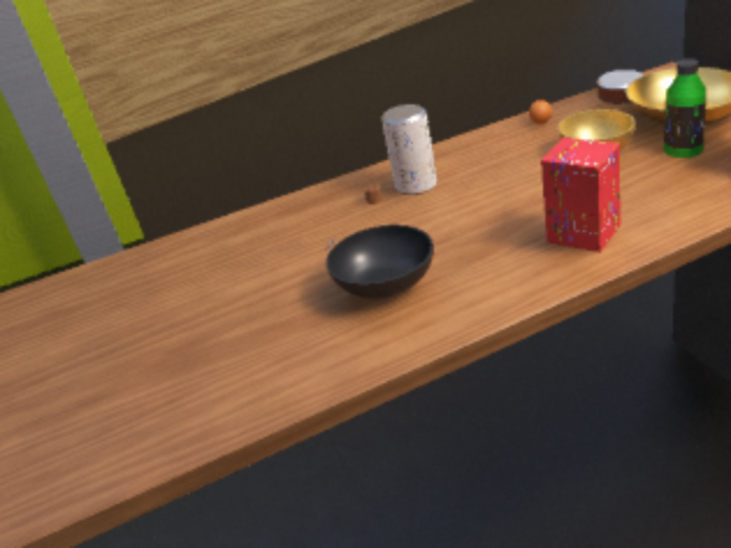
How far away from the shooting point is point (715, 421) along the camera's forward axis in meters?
1.554

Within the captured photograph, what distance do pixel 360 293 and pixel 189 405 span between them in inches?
8.88

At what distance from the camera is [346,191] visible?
118.2 centimetres

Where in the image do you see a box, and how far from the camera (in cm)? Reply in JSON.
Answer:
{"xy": [581, 193], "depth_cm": 87.1}

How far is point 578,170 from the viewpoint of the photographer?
85.5cm

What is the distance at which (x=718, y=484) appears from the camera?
1.422 metres

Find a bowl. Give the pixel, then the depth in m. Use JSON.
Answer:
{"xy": [381, 261], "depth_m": 0.972}

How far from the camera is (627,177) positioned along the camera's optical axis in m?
1.046

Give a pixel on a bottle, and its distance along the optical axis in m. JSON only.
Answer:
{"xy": [685, 112], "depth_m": 1.023}

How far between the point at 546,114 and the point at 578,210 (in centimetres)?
40.2

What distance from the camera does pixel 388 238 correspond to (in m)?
0.974

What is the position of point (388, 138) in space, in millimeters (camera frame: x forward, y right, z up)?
(1089, 36, 200)

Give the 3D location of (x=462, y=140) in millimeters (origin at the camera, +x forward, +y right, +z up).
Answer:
(1264, 169, 231)

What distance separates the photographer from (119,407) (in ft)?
2.763

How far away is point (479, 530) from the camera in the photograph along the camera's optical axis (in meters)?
1.464
